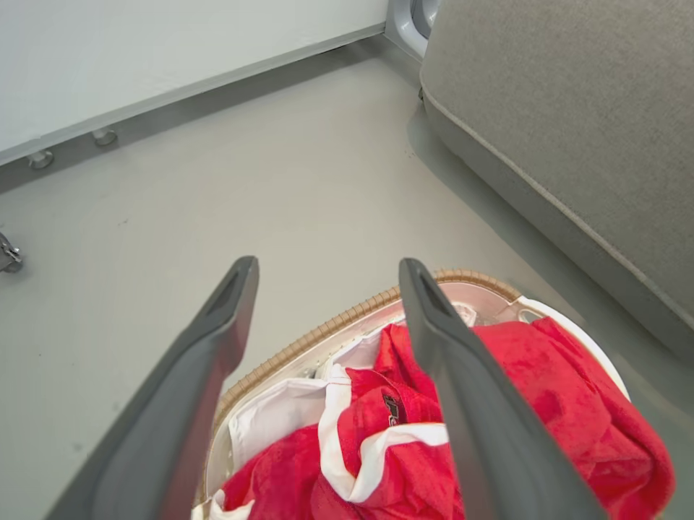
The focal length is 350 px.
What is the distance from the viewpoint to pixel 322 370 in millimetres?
323

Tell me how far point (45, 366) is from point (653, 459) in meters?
0.627

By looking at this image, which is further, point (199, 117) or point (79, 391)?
point (199, 117)

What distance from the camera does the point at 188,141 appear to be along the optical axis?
641 mm

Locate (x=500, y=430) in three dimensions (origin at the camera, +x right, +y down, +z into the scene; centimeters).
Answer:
(2.9, 3.2, 6.5)

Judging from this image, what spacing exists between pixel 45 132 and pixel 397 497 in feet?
2.259

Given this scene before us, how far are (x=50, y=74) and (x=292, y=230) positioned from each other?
0.415m

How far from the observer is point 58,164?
597 mm

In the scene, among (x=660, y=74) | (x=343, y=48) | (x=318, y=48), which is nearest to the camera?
(x=660, y=74)

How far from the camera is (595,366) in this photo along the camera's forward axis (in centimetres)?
27.3

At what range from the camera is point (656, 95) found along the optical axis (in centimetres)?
31.5

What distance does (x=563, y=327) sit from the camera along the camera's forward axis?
0.970ft

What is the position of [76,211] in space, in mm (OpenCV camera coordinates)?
(-447, -82, 545)

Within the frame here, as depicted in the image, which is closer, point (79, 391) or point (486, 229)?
point (79, 391)

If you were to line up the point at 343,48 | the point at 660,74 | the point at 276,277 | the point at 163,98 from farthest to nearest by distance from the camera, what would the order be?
1. the point at 343,48
2. the point at 163,98
3. the point at 276,277
4. the point at 660,74

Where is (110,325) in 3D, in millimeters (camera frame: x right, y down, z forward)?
(-323, 89, 449)

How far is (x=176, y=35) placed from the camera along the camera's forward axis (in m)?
0.532

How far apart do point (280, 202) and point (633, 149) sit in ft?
1.453

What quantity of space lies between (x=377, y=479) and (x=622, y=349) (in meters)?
0.425

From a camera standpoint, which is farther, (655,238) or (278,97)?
(278,97)

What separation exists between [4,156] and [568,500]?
75.4 cm

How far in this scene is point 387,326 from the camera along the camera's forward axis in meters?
0.343

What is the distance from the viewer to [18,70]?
0.439 meters
